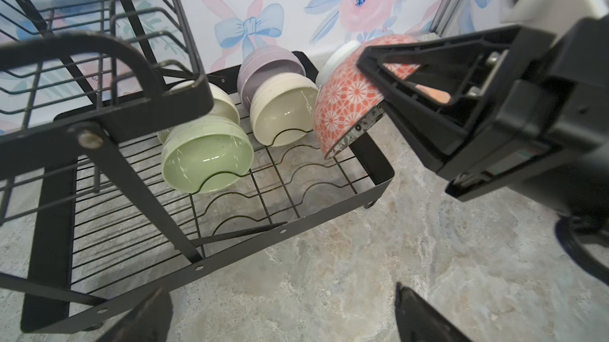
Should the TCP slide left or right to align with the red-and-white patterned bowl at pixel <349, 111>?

right

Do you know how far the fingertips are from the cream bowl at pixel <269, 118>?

0.302 m

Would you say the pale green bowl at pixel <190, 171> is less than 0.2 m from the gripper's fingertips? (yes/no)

no

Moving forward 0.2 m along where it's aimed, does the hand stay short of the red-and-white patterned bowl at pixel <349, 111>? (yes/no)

no

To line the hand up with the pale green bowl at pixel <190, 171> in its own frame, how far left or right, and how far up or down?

left by 0.132 m / down by 0.069 m

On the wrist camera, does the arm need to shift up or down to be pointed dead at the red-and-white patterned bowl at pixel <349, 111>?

up

